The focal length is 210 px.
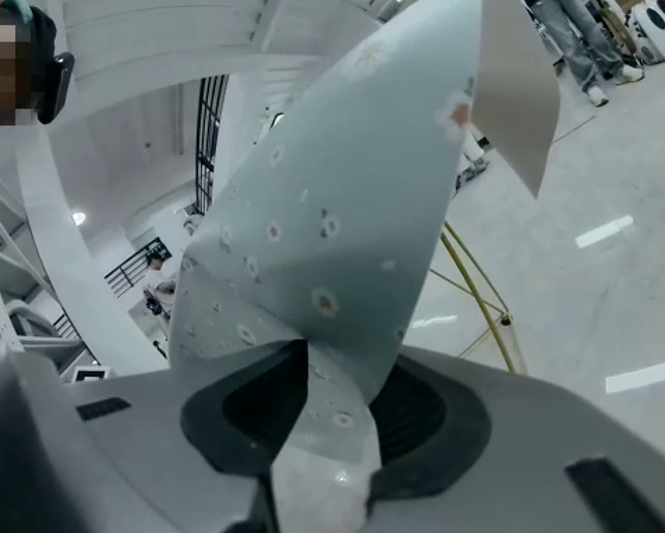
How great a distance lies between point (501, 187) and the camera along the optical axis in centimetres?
119.8

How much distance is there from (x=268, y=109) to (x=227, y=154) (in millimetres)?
1139

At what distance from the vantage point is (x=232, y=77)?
2108 mm

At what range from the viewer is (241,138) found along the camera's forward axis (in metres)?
3.226

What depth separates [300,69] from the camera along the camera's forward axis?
2608 mm

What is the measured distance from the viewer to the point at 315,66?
2.530m

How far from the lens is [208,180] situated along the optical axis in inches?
187.83

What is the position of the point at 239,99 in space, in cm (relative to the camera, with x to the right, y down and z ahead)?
(-141.9, -242.4, 240.3)

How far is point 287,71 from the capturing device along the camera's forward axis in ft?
8.173

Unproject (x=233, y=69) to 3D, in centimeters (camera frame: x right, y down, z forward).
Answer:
(-113.8, -215.5, 162.4)

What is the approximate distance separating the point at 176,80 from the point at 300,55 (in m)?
1.814

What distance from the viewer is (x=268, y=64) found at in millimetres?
1890
